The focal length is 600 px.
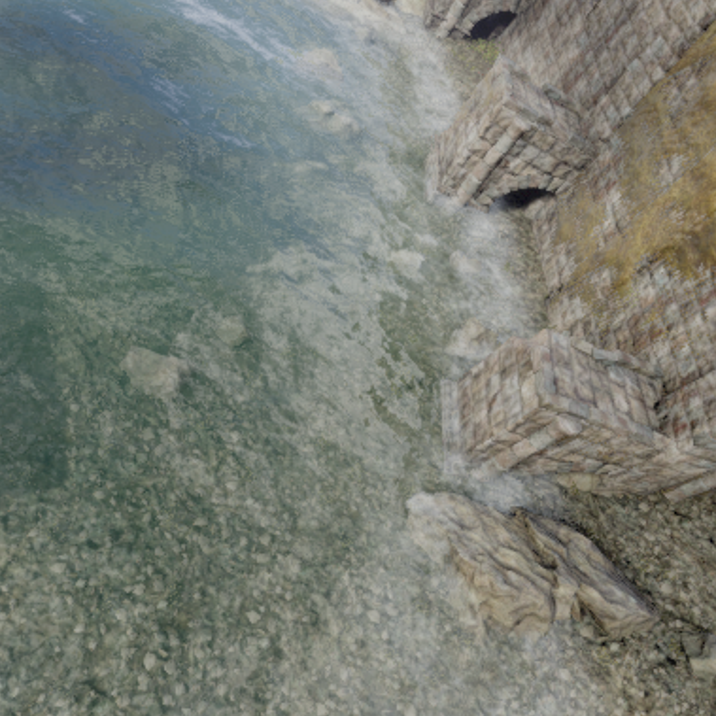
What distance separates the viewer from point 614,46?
18645 millimetres

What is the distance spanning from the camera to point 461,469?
13266 millimetres

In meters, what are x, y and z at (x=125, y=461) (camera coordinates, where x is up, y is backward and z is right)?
(-1.94, -10.84, -4.24)

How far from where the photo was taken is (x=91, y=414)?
11.2 m

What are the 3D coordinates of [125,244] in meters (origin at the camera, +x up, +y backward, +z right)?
(2.50, -14.19, -5.34)

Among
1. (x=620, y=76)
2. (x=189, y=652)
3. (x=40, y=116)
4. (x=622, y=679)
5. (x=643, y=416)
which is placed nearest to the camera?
(x=189, y=652)

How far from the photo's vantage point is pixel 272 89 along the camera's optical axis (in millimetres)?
20050

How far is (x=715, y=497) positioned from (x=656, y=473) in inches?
98.2

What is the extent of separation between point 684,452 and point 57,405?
12.2 m

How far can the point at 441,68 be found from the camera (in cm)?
2384

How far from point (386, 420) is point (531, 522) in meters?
3.83

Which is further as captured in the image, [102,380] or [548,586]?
[102,380]

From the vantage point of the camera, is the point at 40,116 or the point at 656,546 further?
the point at 40,116

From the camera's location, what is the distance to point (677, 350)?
1330 cm

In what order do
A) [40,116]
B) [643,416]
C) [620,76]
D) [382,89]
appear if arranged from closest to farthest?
1. [643,416]
2. [40,116]
3. [620,76]
4. [382,89]

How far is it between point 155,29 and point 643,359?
17.1 metres

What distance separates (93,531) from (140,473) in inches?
53.4

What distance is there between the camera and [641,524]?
1345 cm

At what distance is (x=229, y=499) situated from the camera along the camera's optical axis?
11146 millimetres

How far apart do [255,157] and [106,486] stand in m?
11.0

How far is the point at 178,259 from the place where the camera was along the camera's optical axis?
14.6m

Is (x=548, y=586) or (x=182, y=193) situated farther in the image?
(x=182, y=193)

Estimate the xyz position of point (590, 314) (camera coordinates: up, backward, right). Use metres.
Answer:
(1.04, -16.12, 6.09)
